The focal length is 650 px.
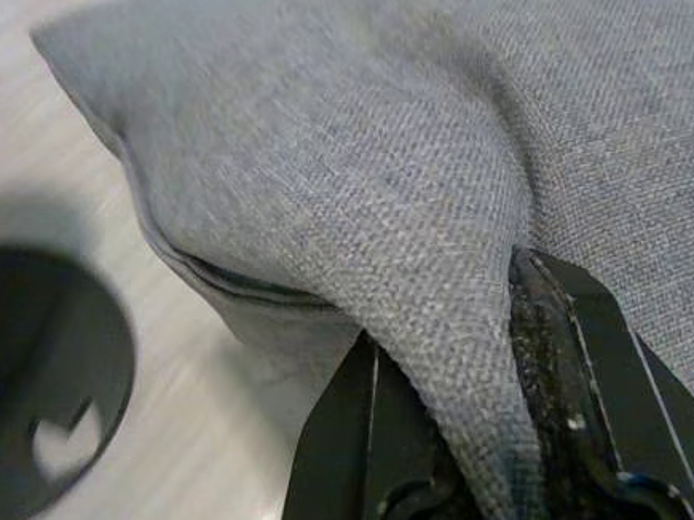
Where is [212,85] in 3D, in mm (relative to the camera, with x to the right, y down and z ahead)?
(-29, -38, 142)

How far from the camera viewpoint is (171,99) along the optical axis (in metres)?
0.151

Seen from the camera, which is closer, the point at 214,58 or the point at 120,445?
the point at 214,58

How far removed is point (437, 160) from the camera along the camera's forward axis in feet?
0.300

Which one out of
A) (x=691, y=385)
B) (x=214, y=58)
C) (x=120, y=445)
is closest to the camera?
(x=691, y=385)

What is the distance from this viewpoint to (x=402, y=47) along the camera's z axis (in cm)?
12.9

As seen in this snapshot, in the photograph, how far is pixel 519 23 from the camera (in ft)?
0.418

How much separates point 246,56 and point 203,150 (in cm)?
2.8

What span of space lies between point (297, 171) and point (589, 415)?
5.6 centimetres

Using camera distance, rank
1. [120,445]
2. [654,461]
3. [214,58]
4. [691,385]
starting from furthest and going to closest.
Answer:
1. [120,445]
2. [214,58]
3. [691,385]
4. [654,461]

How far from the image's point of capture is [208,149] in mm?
128

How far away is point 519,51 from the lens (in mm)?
121

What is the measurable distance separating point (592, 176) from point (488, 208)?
0.099 ft

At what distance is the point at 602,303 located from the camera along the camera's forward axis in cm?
7.6

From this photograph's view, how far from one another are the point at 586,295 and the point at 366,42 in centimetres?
7.8

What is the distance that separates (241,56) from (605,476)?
0.117 metres

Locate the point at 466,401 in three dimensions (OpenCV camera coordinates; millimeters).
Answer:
(12, 14, 67)

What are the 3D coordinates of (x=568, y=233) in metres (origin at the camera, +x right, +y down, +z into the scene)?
(0.036, -0.004, 0.103)

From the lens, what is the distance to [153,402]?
662mm

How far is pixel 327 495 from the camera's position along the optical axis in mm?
65

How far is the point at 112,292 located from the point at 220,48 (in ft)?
2.109

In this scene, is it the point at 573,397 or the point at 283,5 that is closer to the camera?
the point at 573,397

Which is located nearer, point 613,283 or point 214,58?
point 613,283
